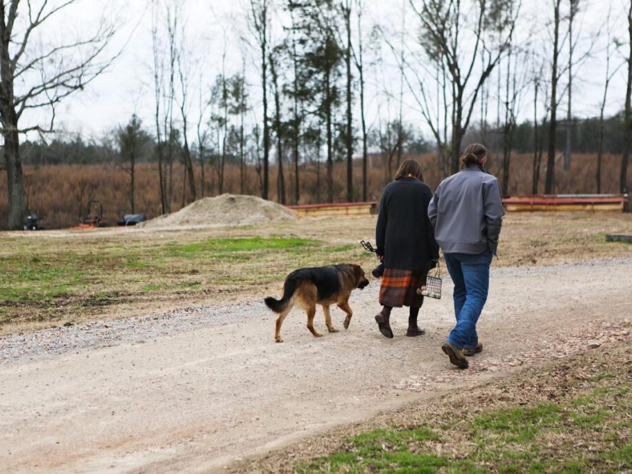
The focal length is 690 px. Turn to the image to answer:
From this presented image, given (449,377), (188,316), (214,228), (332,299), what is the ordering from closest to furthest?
(449,377)
(332,299)
(188,316)
(214,228)

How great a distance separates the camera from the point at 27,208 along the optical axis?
42.6 m

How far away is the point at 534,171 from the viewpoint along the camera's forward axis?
4482 cm

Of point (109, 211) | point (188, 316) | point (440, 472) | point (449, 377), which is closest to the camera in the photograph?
point (440, 472)

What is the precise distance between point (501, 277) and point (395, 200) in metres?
5.85

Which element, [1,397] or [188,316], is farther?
[188,316]

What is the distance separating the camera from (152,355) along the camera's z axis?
6.90 m

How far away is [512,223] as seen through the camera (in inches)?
1073

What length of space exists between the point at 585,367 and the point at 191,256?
41.2ft

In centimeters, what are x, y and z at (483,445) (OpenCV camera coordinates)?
(104, 130, 431)

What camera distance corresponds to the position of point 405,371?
6.31 m

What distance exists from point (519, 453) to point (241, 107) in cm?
4448

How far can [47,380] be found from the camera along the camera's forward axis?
6.10 metres

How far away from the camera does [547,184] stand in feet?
121

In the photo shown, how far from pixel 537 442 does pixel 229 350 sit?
354cm

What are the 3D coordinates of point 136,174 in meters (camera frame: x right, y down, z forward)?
(-14.04, -4.88, 53.68)

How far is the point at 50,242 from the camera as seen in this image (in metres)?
21.4

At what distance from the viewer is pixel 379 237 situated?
743 cm

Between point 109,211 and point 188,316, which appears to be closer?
point 188,316

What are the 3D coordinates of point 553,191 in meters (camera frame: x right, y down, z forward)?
(14.70, -2.84, 42.86)

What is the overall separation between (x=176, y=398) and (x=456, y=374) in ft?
8.12

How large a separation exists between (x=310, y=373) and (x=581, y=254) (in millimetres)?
11483

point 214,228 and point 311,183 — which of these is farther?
point 311,183
